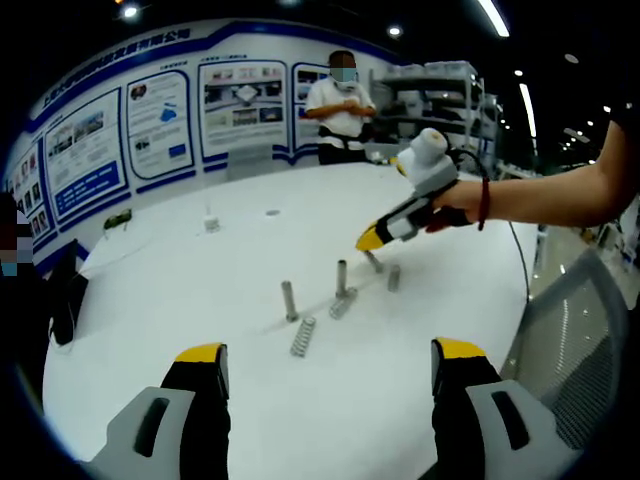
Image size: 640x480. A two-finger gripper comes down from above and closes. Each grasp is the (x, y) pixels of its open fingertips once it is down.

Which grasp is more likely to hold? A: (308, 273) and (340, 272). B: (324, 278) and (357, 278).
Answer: B

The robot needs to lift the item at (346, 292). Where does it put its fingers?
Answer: [[325, 282], [355, 278]]

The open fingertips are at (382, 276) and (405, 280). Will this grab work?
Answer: Yes

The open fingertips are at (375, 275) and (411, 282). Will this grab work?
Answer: Yes

